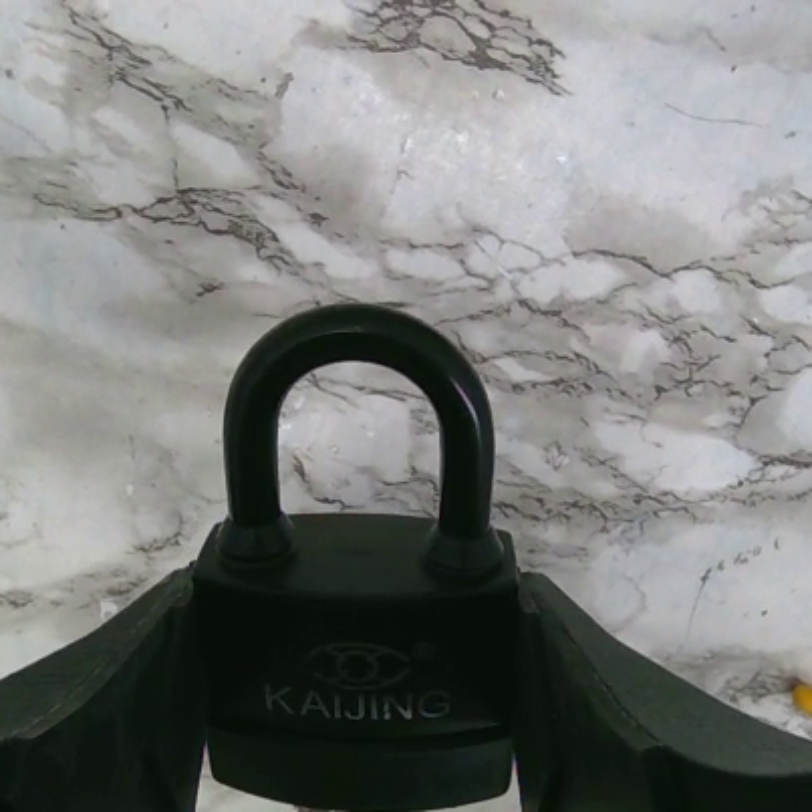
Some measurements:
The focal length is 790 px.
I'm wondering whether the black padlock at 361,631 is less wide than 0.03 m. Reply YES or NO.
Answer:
NO
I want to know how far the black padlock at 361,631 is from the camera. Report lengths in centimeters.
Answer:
About 12.5 cm
